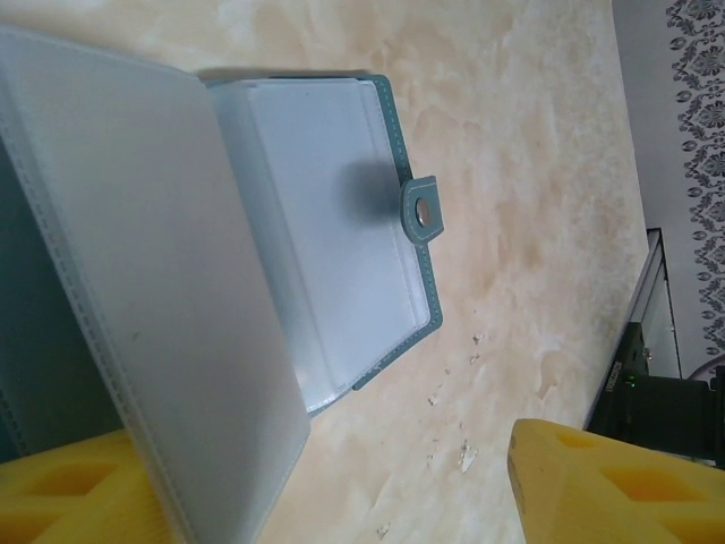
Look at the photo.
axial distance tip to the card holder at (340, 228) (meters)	0.07
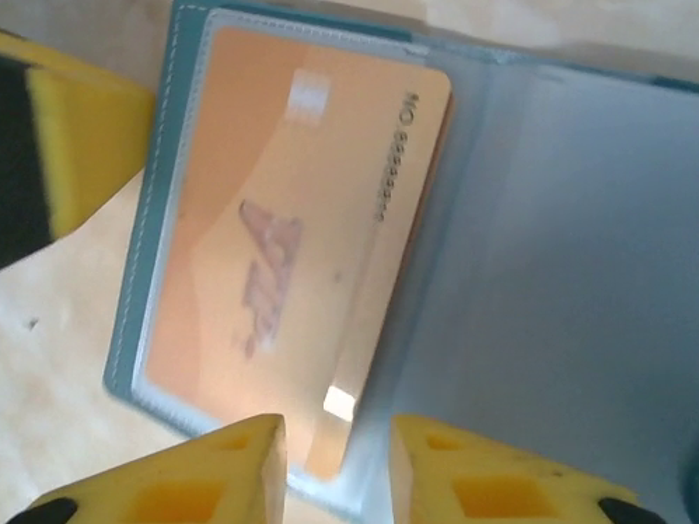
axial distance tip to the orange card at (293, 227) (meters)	0.04
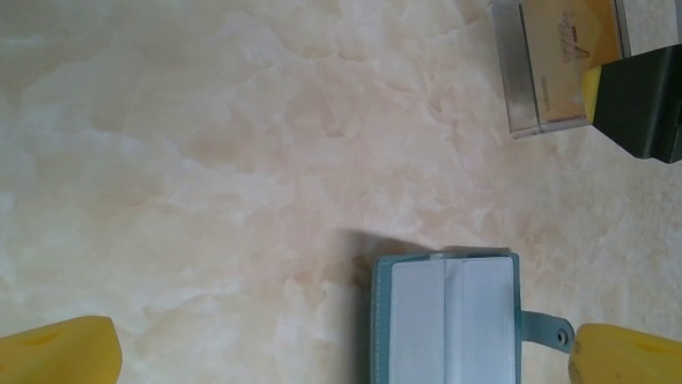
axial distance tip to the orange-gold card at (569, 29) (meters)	0.24
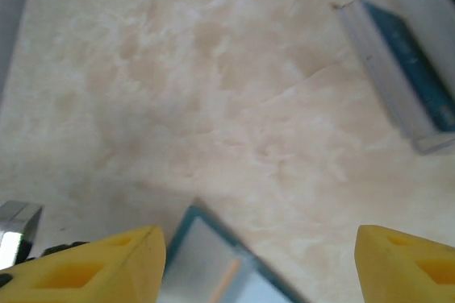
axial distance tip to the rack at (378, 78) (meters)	0.09
